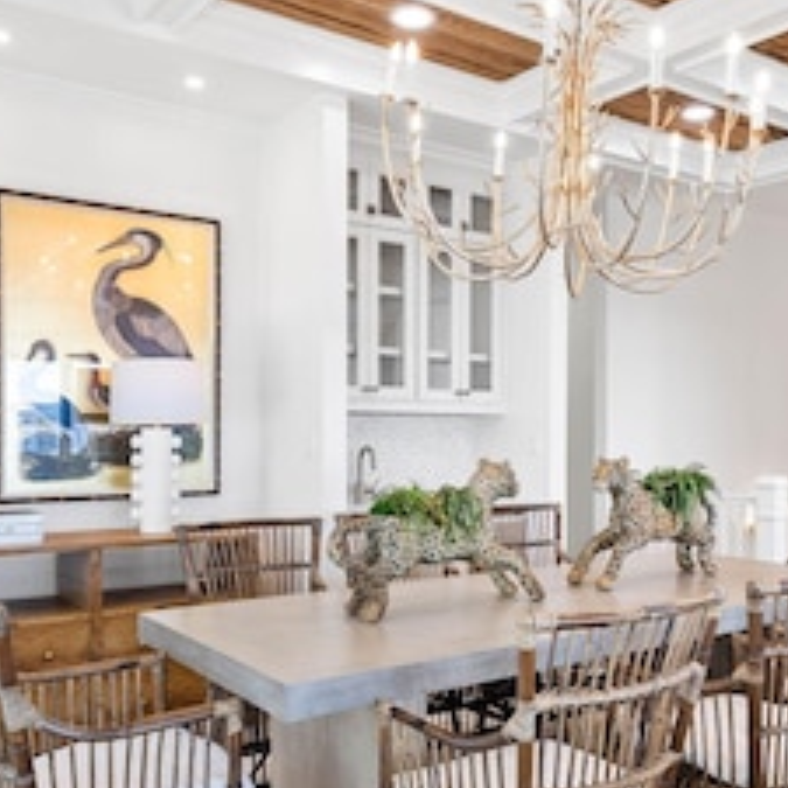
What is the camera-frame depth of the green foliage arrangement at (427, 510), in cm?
274.8
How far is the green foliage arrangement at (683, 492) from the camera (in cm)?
337.5
